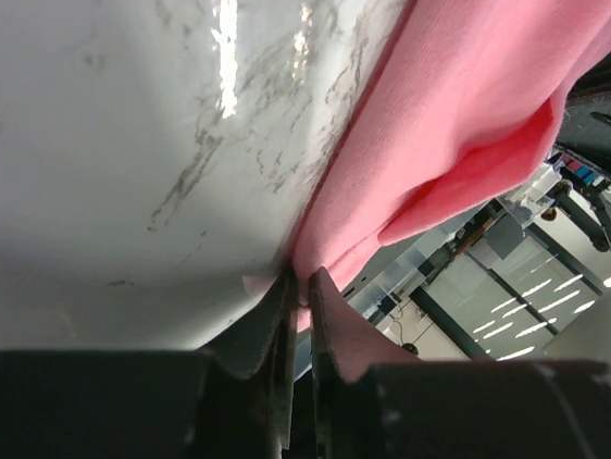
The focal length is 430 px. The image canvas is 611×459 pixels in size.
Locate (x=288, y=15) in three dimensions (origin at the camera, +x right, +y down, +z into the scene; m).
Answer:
(-0.002, -0.027, 0.052)

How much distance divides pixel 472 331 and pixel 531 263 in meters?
0.87

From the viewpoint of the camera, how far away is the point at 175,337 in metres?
0.12

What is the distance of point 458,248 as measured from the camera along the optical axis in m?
3.83

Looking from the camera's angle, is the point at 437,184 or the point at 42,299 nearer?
the point at 42,299

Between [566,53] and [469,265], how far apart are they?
4.29 meters

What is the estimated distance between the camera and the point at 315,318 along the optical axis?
0.10 metres

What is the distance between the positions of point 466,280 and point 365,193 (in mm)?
4300

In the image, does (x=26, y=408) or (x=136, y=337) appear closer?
(x=26, y=408)

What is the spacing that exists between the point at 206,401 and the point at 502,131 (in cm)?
13.9

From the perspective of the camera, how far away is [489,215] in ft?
10.09

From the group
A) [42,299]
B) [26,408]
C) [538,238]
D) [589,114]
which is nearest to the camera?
[26,408]

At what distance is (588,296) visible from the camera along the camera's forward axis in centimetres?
388.9

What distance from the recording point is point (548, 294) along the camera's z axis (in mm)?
3943

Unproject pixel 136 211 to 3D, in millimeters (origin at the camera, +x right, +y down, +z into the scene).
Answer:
(-24, -3, 60)

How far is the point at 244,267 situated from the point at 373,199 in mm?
40

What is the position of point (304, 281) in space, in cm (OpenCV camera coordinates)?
(0.0, 1.7, 13.7)

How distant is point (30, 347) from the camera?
6.7 centimetres

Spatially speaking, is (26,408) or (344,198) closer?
(26,408)

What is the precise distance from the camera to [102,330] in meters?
0.08

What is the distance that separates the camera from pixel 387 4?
2.60 inches

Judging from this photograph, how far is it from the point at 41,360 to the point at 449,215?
0.15 meters

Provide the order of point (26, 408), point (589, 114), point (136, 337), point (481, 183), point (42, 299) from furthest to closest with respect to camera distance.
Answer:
point (589, 114) > point (481, 183) > point (136, 337) > point (42, 299) > point (26, 408)
